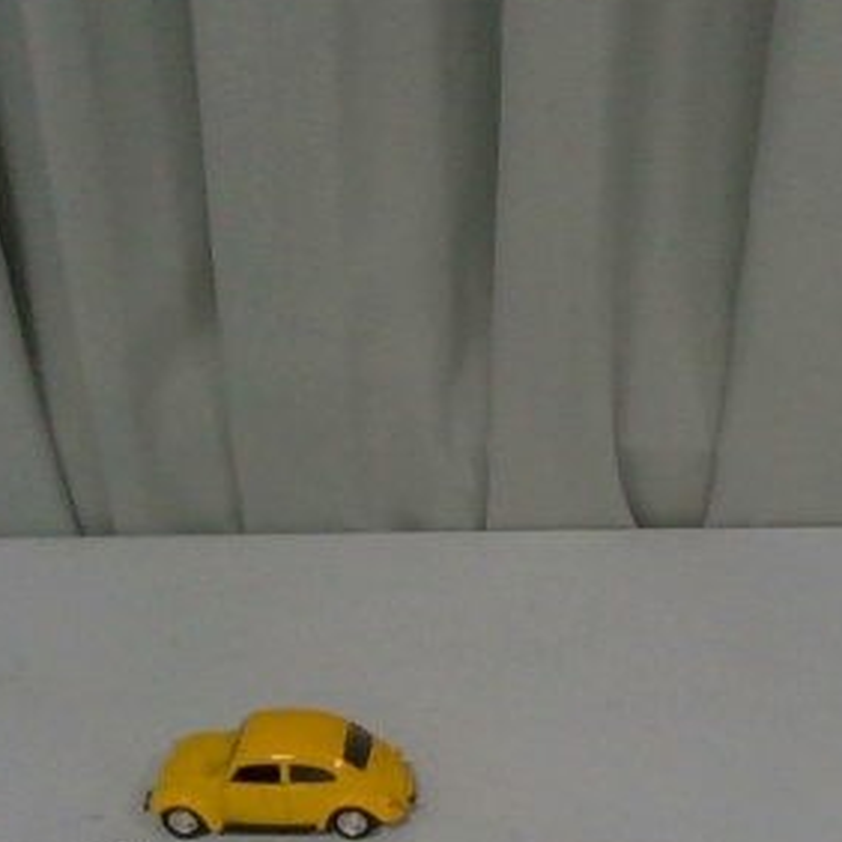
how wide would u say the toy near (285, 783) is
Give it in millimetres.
46 mm
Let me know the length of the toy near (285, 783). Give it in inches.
3.9 in
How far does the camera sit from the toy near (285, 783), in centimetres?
45.3 cm
